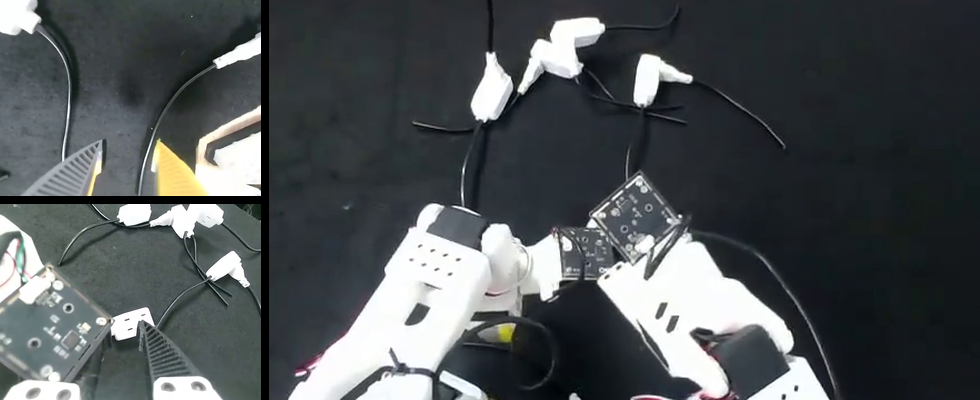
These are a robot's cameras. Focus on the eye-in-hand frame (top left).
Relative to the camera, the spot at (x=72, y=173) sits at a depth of 87 mm.
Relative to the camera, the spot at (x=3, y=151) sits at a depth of 159 mm.
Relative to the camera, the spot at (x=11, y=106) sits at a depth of 144 mm.
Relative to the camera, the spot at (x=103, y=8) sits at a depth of 120 mm.
